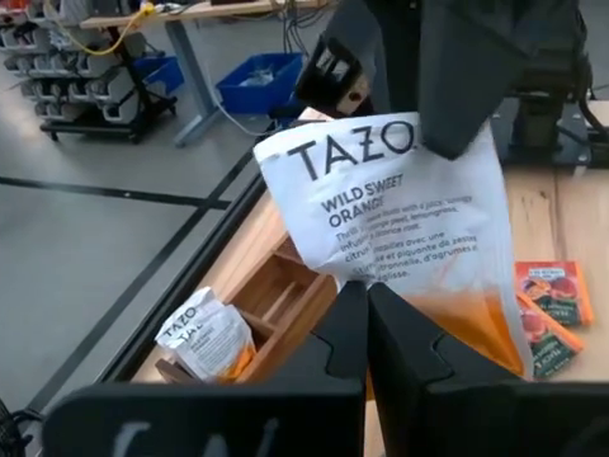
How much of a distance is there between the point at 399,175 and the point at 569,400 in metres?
0.08

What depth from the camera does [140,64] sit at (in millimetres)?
3328

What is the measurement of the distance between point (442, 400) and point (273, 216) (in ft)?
1.71

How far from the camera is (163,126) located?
3.11 m

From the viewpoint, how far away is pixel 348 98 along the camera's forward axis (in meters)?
0.20

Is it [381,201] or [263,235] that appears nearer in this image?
[381,201]

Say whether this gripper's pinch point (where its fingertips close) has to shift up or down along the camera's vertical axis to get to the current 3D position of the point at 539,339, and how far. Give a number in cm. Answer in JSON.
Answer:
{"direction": "down", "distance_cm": 7.7}

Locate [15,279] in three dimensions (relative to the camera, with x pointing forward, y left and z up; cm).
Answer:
(206.6, 140.1, -25.1)

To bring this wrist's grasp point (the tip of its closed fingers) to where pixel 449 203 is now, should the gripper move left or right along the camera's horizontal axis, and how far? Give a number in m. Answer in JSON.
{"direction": "right", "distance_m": 0.024}

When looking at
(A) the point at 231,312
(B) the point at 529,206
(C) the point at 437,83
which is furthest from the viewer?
(B) the point at 529,206

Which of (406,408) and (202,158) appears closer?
(406,408)

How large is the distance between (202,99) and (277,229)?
266.5 cm

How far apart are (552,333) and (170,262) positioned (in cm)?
176.4

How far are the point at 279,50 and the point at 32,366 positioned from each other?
2.81m

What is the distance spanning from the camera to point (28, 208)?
101.80 inches

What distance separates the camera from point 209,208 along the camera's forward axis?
2.16 m

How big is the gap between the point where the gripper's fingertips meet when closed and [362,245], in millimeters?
16

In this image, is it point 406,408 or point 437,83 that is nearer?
point 406,408

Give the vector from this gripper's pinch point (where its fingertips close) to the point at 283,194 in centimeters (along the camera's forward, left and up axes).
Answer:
(-0.1, 2.2, 2.9)

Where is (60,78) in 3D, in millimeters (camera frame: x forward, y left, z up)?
(2842, 1633, 1007)

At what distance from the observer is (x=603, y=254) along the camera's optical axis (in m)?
0.40

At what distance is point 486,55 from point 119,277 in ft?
6.64

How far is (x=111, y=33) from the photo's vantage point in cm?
255.8

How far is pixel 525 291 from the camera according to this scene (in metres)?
0.39

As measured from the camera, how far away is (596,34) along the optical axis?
2685 mm

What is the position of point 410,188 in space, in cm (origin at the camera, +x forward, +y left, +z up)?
(11.1, -2.9, 1.1)

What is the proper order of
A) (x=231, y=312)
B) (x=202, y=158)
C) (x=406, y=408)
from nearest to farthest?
1. (x=406, y=408)
2. (x=231, y=312)
3. (x=202, y=158)
